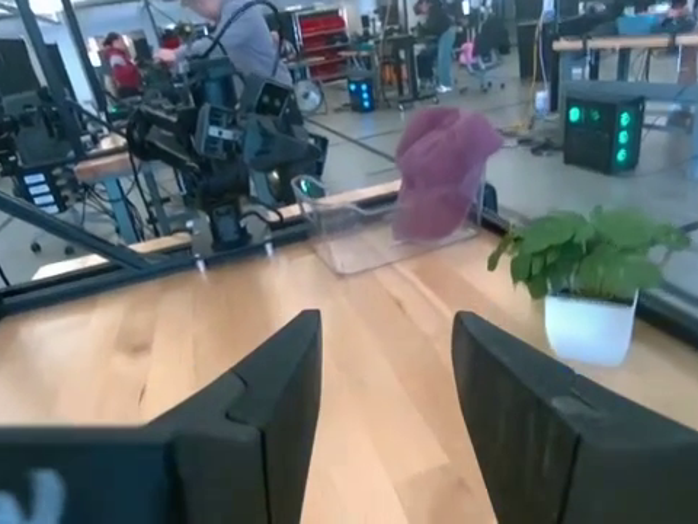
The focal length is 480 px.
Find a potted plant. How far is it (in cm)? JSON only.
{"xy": [585, 259], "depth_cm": 35.7}
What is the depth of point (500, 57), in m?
4.236
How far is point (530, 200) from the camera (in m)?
2.998
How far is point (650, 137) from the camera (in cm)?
321.6
